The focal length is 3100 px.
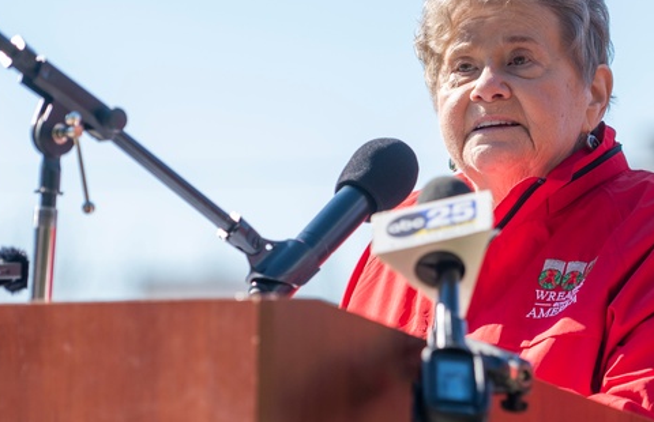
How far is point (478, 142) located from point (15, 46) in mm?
914

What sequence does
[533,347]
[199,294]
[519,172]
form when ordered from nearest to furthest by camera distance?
[199,294] < [533,347] < [519,172]

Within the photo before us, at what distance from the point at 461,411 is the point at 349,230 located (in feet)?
3.98

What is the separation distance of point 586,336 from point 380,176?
38cm

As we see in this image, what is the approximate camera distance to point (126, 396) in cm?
257

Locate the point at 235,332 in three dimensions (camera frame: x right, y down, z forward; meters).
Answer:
(-0.07, 0.10, 2.48)

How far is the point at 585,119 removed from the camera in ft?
16.1

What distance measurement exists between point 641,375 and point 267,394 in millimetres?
1347

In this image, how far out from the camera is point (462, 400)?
2.55 meters

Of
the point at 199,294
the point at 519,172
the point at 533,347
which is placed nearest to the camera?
the point at 199,294

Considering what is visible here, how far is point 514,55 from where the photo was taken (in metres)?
4.77

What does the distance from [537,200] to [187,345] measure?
1953mm

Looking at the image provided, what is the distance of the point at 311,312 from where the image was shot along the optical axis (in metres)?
2.58

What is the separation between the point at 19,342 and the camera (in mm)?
2685

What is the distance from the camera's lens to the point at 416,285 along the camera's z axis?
2.85 m

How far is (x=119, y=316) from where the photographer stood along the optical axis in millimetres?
2598

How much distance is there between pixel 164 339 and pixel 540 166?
2.24 metres

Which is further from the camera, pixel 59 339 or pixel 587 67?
pixel 587 67

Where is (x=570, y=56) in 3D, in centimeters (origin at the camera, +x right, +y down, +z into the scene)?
(38, -24, 479)

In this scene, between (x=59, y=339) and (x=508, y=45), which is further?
(x=508, y=45)

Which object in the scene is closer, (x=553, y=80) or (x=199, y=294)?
(x=199, y=294)

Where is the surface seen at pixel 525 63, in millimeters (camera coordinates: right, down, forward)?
(304, -227, 4752)

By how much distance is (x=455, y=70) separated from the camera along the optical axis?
4.89 metres
